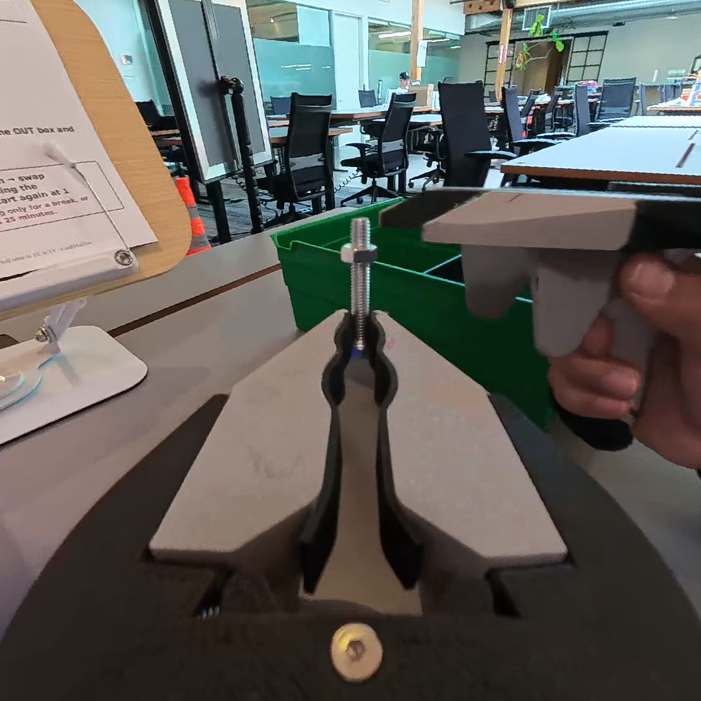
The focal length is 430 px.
> Estimate the camera's range to the nut located at [359, 253]. In mm, please.
128 millimeters
> Please tell me the depth of point [595, 488] as seen from the camera. In mm, please.
73 millimeters
> Is it the worktop located at [204, 340] or point [46, 78] that's closer to the camera?
point [46, 78]
> What is the depth value of the bolt located at [359, 284] in mm?
133 millimeters
